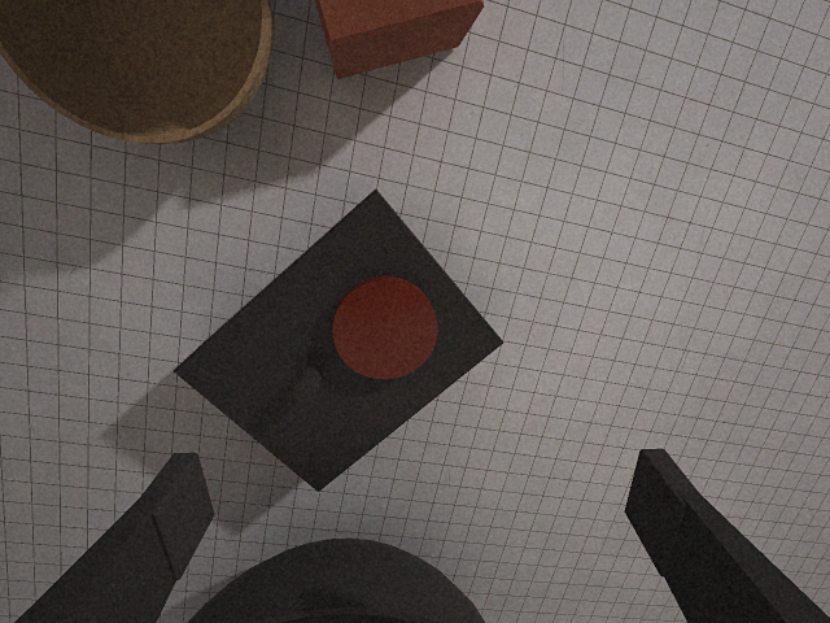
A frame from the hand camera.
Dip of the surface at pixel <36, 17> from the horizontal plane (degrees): 67
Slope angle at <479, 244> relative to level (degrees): 0
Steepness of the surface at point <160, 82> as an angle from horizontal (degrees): 0
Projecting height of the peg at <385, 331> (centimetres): 0.7
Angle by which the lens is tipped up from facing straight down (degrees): 18
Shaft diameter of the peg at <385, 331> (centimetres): 4.0
